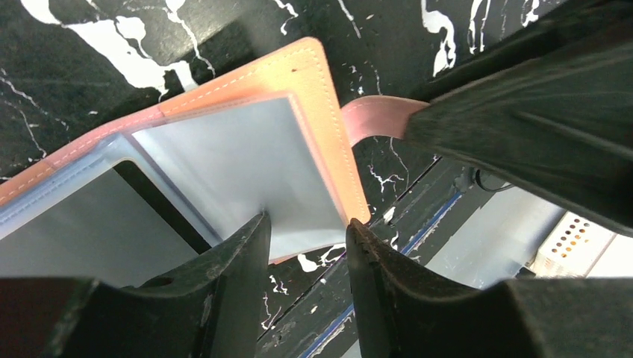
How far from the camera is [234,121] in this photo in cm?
13.1

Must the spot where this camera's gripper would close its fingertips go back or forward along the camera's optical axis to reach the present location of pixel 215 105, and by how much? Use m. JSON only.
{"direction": "back", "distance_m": 0.021}

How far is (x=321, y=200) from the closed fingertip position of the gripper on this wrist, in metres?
0.020

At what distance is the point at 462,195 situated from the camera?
31.5cm

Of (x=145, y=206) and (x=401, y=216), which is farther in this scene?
(x=401, y=216)

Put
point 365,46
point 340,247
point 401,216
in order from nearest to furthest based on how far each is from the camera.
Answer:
point 365,46, point 340,247, point 401,216

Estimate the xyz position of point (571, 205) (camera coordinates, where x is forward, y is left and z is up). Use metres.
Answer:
(0.102, -0.084, -0.007)

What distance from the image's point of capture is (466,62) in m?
0.122

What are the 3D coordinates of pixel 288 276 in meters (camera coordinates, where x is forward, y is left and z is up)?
(0.209, 0.014, -0.061)

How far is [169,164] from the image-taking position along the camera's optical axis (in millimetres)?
130

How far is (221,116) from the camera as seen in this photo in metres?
0.128

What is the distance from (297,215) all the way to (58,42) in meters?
0.115

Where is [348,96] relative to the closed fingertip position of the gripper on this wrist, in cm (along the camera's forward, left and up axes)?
(2.3, -2.3, 6.4)

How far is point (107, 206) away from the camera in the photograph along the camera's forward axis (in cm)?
12.9

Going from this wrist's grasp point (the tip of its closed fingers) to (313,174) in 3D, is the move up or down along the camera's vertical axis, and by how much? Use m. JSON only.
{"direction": "up", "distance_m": 0.021}

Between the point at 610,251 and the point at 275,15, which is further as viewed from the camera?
the point at 610,251

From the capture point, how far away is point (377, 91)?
0.184m

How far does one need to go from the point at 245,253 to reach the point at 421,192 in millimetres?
204

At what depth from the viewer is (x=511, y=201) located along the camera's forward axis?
0.419m

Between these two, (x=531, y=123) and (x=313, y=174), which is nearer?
(x=531, y=123)

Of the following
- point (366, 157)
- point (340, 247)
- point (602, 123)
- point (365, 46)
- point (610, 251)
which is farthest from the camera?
point (610, 251)

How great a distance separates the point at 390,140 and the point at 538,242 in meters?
0.610

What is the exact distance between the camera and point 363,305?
9.0 cm

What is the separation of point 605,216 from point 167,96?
0.152m

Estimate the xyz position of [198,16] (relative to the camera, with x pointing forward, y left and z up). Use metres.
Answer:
(0.114, 0.040, 0.059)

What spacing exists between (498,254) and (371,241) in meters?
0.483

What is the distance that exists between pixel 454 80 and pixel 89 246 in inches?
6.42
